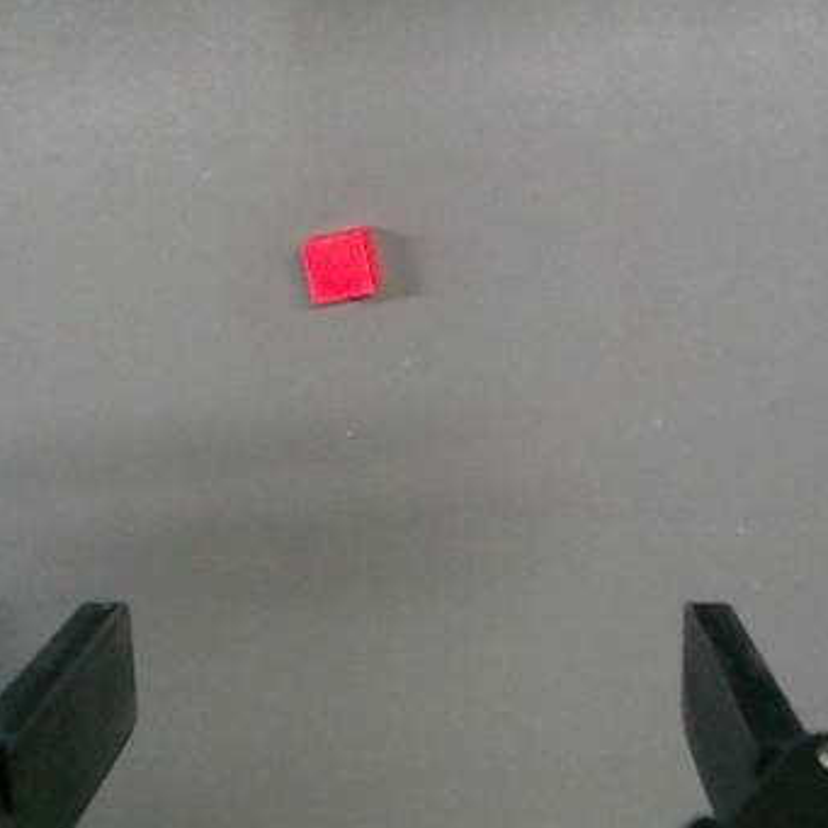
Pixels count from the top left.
the red cube depth (from camera): 56.8 centimetres
the red cube width estimate: 4.6 centimetres
